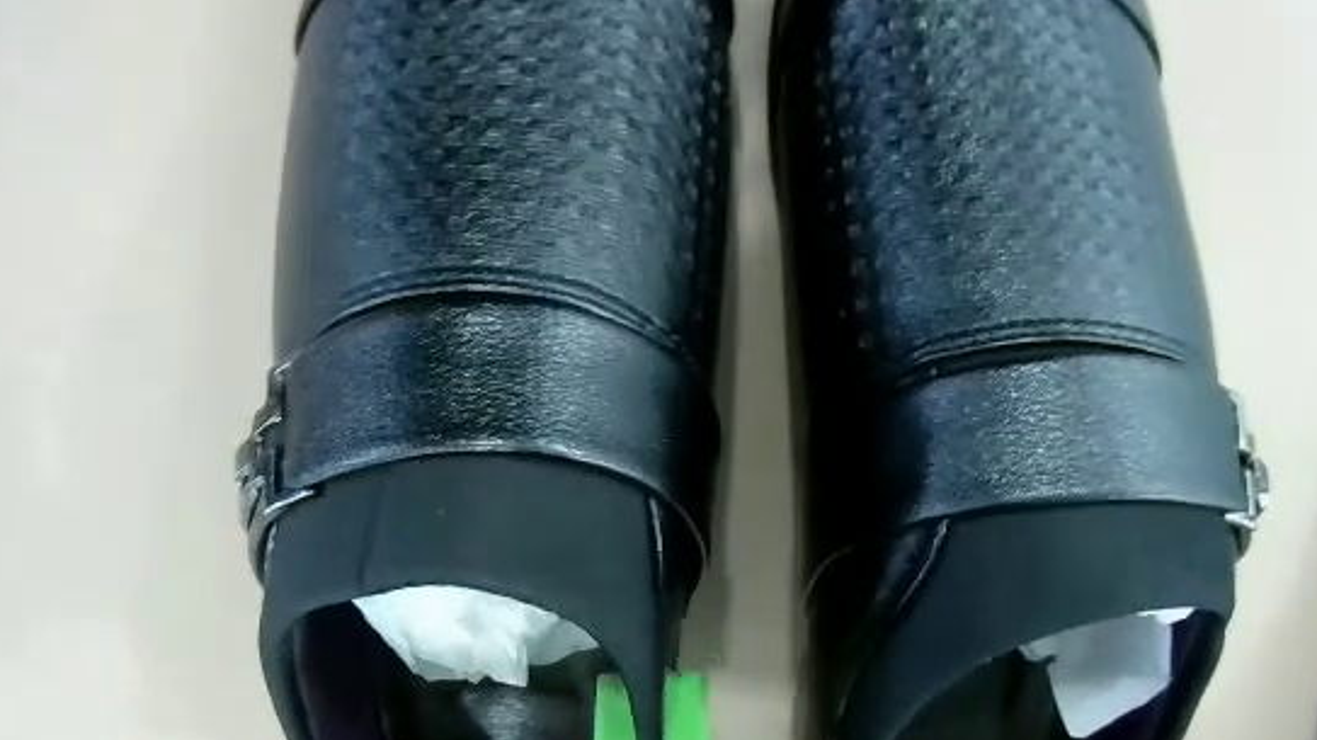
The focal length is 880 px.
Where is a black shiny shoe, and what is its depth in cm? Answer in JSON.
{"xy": [488, 420], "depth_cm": 11.0}
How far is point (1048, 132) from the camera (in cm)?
12.2
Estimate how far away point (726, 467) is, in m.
0.200
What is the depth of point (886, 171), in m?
0.132
